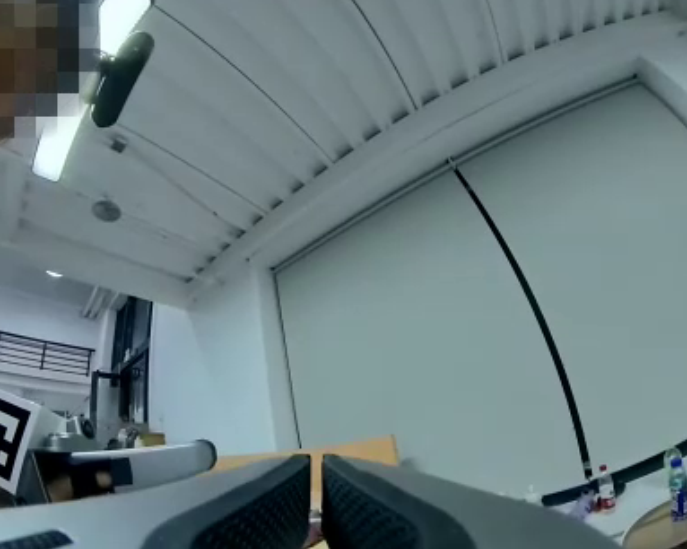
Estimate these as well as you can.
Taking 330 centimeters as the threshold, is the point at <474, 214> beyond it from the camera? True or false? Answer: false
Give me the direct distance from the point at <474, 214> to the point at <255, 343>. Report lengths in centimeters. Number only. Answer: 184
Give me the range from the camera to the point at <356, 156>. Report lengths in centimeters. Number only. Answer: 201
Tell me the distance from the viewpoint to the point at <447, 352>. Report lengths in centimeters. Number only. Answer: 149
whats closer to the camera the point at <438, 433> or the point at <309, 327> Answer: point at <438, 433>
